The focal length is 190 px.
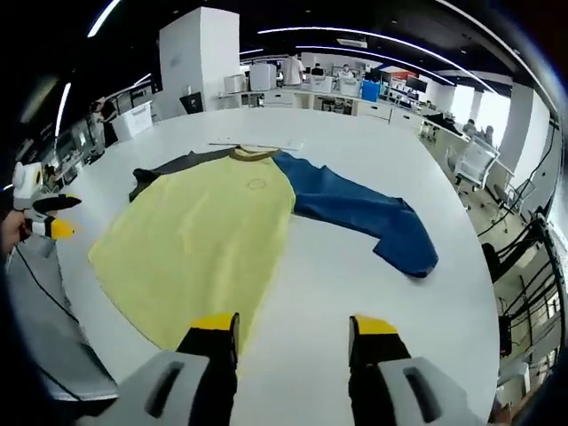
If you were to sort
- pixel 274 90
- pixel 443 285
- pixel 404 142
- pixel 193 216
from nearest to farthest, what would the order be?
pixel 443 285 → pixel 193 216 → pixel 404 142 → pixel 274 90

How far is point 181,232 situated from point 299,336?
217 mm

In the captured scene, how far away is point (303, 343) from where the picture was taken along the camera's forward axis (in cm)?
15.4

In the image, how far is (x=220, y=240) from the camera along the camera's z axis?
0.237 m

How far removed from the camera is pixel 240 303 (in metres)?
0.180

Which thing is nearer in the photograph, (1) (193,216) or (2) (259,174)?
(1) (193,216)

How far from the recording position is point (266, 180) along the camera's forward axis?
0.337m

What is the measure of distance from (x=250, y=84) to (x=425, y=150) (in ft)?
7.451

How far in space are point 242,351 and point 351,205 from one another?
0.251 metres

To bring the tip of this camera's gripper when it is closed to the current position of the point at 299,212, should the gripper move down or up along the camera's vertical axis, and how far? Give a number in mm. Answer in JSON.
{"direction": "up", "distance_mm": 79}

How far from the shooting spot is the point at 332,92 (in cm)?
178.0

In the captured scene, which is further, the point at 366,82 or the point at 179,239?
the point at 366,82

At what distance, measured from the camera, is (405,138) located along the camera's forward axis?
0.636m

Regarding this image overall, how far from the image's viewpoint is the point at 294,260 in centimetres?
22.2

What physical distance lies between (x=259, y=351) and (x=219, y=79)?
3255 mm

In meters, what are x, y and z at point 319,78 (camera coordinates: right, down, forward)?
(0.329, -1.731, 1.634)

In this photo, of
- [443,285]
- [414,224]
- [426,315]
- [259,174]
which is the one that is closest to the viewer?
[426,315]

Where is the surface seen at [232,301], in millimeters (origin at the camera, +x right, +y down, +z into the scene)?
(-63, 78, 180)

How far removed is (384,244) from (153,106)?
2.024m

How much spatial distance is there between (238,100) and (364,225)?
335.3cm

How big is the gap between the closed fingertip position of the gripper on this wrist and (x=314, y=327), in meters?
0.059

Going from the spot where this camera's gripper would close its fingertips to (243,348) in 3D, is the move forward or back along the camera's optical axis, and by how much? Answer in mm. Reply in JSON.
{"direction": "forward", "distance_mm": 20}

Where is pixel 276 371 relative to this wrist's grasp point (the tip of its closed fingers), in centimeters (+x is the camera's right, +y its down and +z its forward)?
(-2.5, 7.6, 0.6)

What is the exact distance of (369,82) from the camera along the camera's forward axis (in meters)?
1.563

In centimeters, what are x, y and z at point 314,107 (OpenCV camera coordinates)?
(54.2, -282.2, 370.9)

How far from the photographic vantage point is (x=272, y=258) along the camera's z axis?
0.220 m

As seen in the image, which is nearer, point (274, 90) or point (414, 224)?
point (414, 224)
